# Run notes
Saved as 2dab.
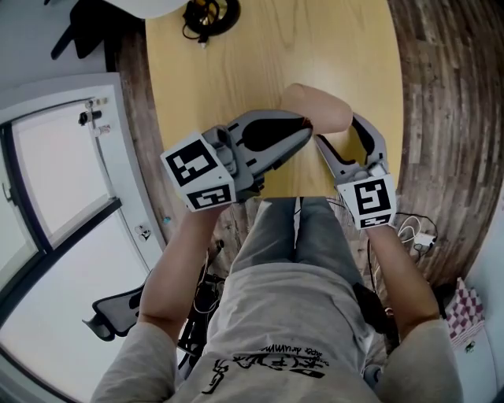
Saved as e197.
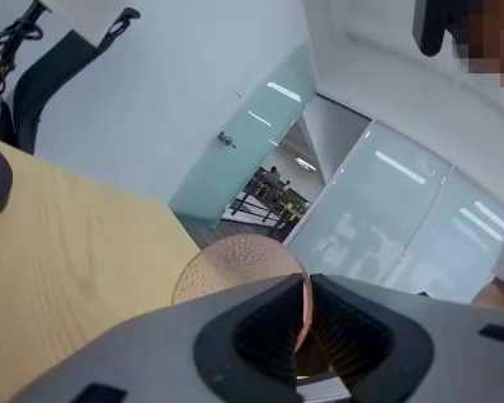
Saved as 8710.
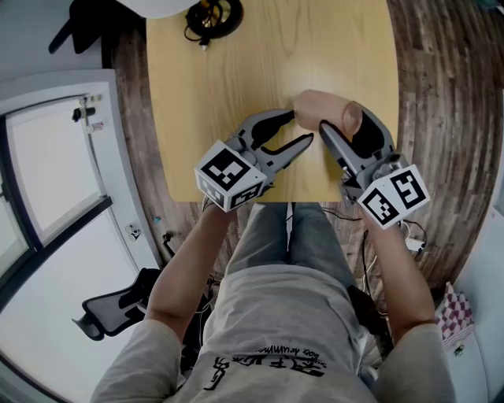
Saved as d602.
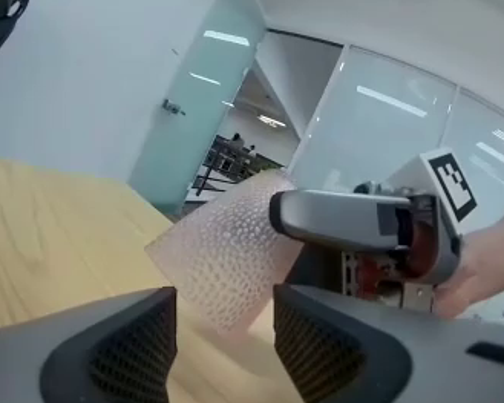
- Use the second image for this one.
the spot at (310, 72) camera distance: 1.95 m
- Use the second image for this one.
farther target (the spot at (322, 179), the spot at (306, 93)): the spot at (322, 179)
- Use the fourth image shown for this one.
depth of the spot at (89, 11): 0.79 m
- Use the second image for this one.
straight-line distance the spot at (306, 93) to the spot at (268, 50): 0.91 m
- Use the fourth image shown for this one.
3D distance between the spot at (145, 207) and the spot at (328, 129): 1.88 m
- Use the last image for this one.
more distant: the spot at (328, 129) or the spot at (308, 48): the spot at (308, 48)
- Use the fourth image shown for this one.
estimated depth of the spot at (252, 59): 2.22 m
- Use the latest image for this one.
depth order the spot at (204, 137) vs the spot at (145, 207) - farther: the spot at (204, 137)
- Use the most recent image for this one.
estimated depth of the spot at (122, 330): 0.06 m
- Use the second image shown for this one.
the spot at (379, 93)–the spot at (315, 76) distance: 0.86 m
